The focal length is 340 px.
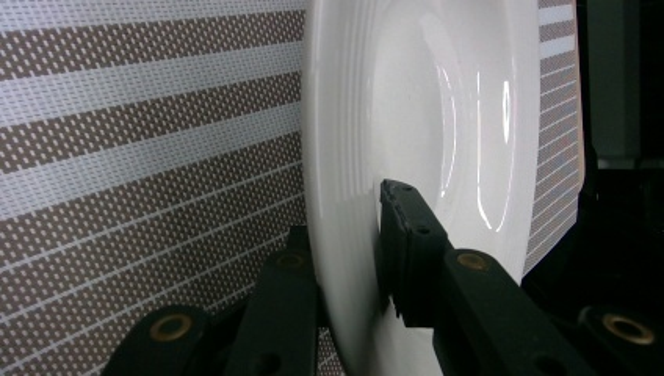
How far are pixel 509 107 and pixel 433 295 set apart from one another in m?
0.140

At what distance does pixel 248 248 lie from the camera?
0.126m

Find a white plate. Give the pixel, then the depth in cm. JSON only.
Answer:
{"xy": [423, 101], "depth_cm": 16.3}

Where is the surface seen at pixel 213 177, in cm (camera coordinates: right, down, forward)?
(-4.1, -0.3, 11.8)

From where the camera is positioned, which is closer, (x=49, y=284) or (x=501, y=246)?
(x=49, y=284)

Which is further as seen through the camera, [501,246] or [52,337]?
[501,246]

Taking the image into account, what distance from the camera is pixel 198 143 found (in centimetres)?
11.4

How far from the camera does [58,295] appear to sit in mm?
95

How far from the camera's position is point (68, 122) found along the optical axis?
0.094m

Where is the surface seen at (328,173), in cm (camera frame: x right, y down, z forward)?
(-0.1, -0.3, 6.6)

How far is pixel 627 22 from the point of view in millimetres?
1196

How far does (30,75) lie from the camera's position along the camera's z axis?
89mm

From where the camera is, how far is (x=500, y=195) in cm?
17.5

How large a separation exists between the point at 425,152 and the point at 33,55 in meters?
0.148

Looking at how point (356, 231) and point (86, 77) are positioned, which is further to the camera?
point (86, 77)

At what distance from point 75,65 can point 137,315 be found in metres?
0.076

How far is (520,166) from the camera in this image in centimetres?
17.7
